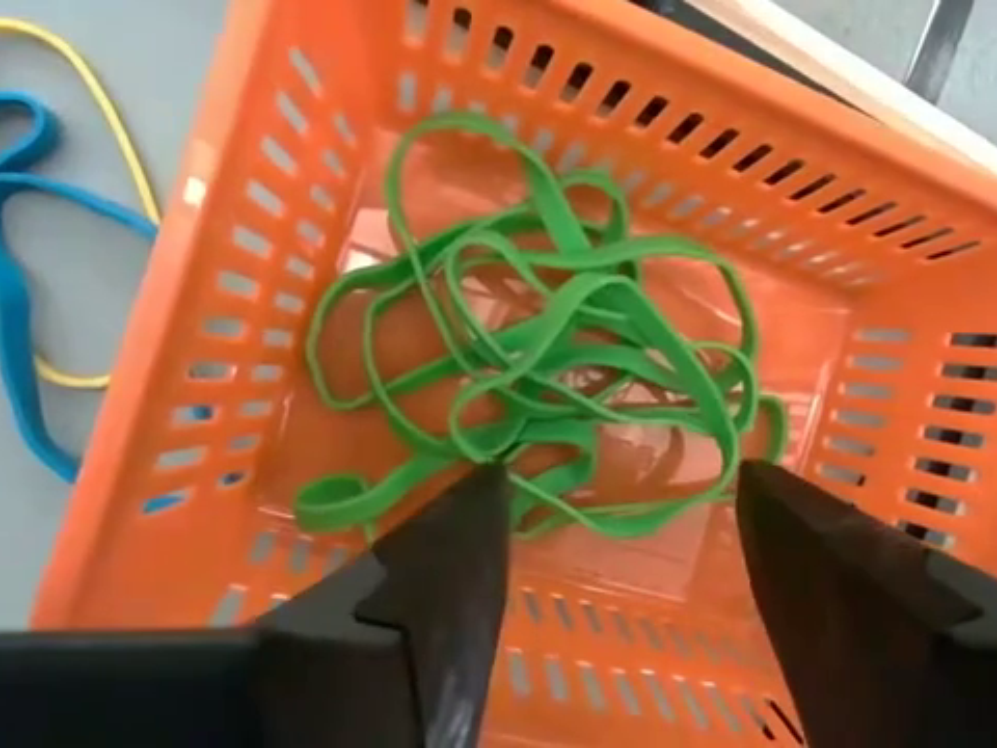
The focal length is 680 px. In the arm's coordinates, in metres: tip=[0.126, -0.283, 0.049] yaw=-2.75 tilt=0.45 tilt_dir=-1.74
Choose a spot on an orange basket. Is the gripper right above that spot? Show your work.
Orange basket: pixel (576, 312)
Where the gripper would land: (564, 458)
Gap right in the image ≈ 0.000 m
Gap up in the image ≈ 0.031 m
Image right, in the arm's axes = (cos(yaw), sin(yaw)) = (cos(-2.75), sin(-2.75)) = (-0.924, -0.382)
Image up, in the arm's axes = (-sin(yaw), cos(yaw)) = (0.382, -0.924)
Move = gap right × image right + gap up × image up = 0.000 × (-0.924, -0.382) + 0.031 × (0.382, -0.924) = (0.012, -0.029) m
Target = tip + move = (0.126, -0.283) + (0.012, -0.029) = (0.138, -0.312) m
Length of the move = √(0.012² + (-0.029)²) = 0.031 m
Lined up (within 0.02 m)? 0.031 ≥ 0.02, so no
